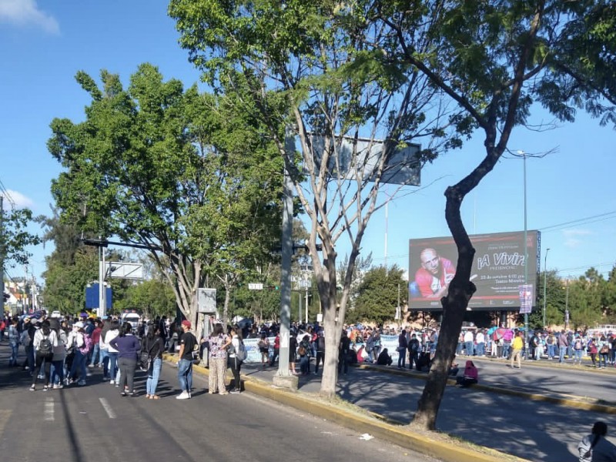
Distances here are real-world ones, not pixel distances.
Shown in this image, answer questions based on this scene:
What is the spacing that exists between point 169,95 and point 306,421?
65.1 feet

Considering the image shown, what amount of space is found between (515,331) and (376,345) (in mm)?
11108

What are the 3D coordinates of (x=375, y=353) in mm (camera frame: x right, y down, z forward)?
(3219, 5831, 33844)

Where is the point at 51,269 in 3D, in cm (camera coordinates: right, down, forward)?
(-2769, 419, 7638)

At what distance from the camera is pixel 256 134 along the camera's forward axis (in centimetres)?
2305

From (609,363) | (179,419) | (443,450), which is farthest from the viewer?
(609,363)

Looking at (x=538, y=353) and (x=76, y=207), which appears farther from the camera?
(x=538, y=353)

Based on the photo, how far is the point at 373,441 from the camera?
11.2 metres

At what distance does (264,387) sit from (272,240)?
39.6 ft

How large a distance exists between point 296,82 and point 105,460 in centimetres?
957

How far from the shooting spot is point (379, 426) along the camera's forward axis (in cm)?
1141

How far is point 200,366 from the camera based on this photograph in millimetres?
25000

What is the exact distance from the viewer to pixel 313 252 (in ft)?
53.6

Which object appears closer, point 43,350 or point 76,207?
point 43,350

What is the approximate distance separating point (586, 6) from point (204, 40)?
7.93 metres

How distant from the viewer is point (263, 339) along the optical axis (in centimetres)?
3042

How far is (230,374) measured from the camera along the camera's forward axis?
21.8 metres

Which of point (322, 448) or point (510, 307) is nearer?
point (322, 448)

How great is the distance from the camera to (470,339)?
132 ft

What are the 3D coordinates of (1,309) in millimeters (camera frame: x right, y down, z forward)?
(-21159, 5456, 48969)

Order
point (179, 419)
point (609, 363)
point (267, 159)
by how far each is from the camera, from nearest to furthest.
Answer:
point (179, 419) < point (267, 159) < point (609, 363)

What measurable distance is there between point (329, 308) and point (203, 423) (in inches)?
185

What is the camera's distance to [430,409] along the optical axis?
37.3 feet
